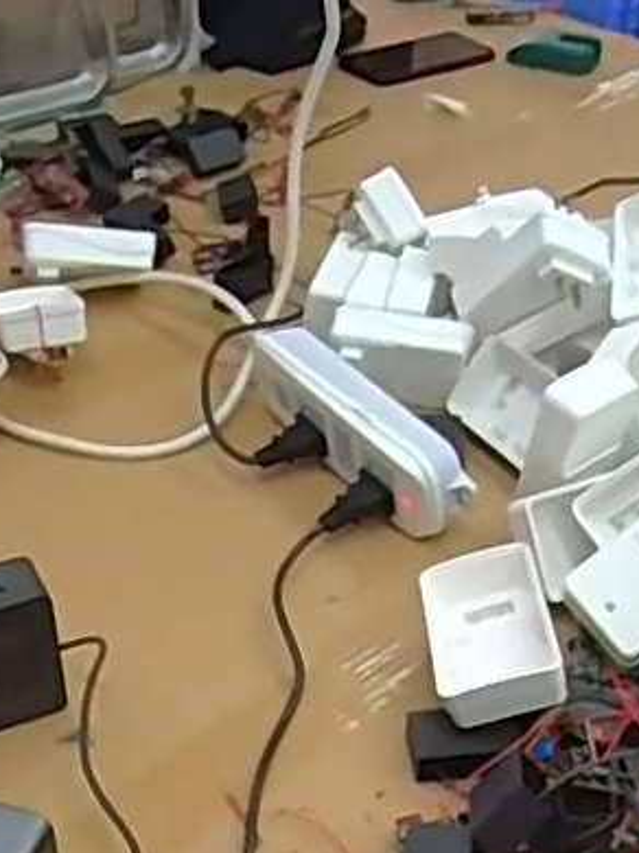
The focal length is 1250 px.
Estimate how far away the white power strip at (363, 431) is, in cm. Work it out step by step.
Edges: (254, 337), (456, 513)
Real span ≈ 15.4 cm
Span in pixels = √((456 − 254)² + (513 − 337)²) = 268 px
Distance from the camera = focal length × real span ÷ span in pixels = 1250 × 15.4 ÷ 268 = 71.8 cm
